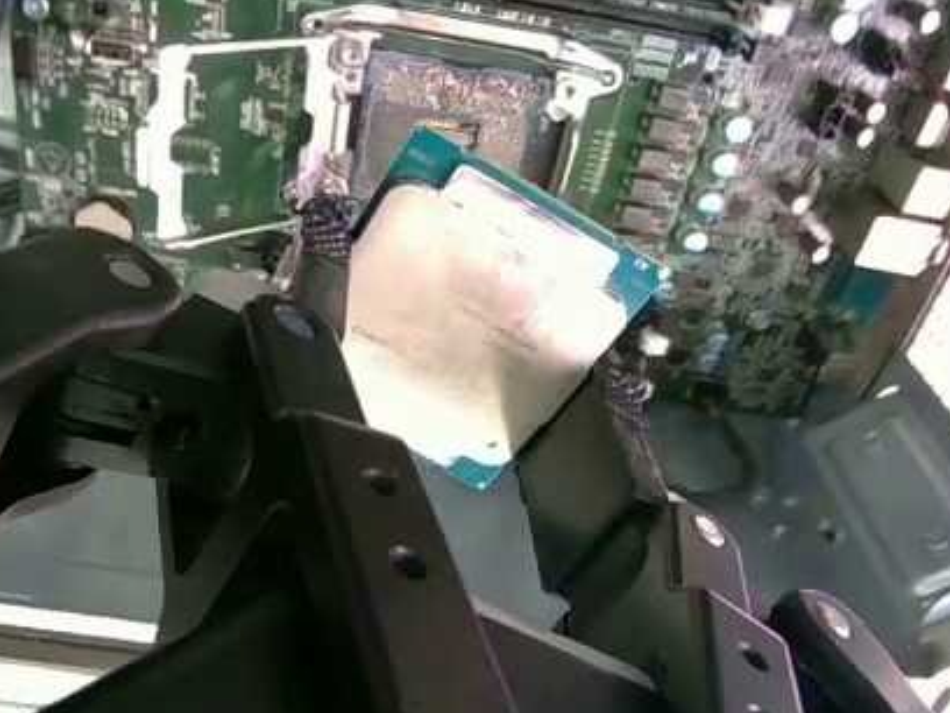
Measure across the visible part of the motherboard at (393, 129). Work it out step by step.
True size ≈ 28.9 cm
Opposite edges: (22, 129), (897, 129)
Size in pixels = 897 - 22 = 875 px
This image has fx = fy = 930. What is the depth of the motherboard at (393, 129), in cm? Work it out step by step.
Depth = focal length × true size / size in pixels = 930 × 28.9 / 875 = 30.7 cm
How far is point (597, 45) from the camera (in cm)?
28.9
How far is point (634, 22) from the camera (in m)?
0.284
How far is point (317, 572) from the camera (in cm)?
7.8
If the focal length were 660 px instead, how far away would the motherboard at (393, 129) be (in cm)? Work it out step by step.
Depth = focal length × true size / size in pixels = 660 × 28.9 / 875 = 21.8 cm
